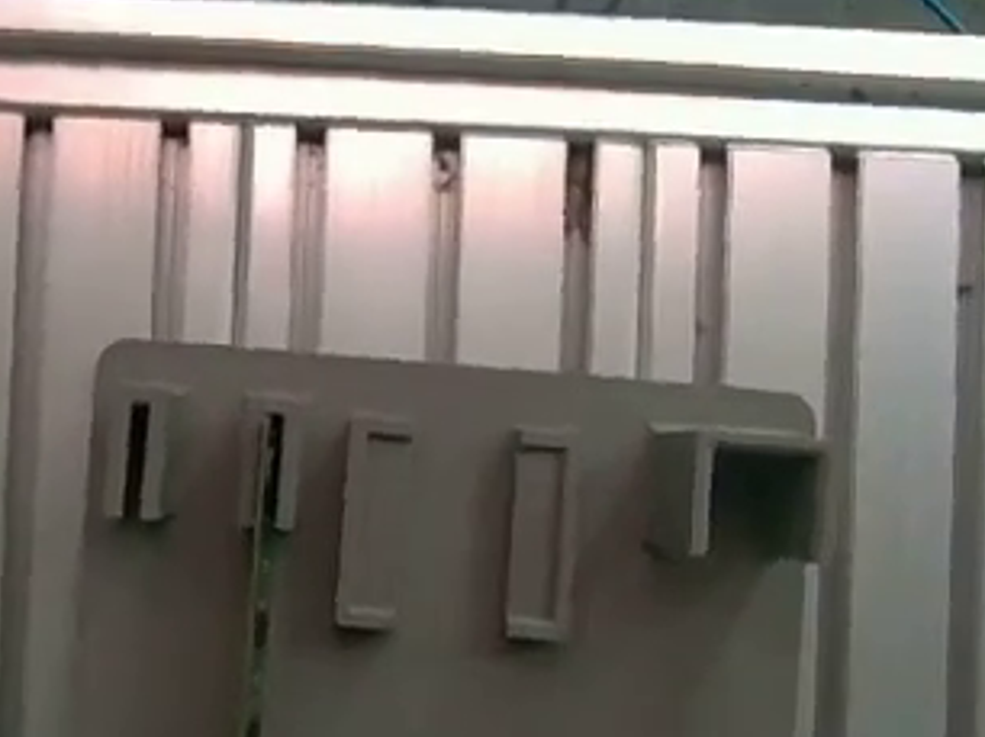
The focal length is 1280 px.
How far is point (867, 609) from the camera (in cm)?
37.4
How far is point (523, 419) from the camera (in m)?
0.364
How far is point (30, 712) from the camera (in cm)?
36.5
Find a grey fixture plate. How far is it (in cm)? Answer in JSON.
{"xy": [532, 580], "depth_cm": 35.5}
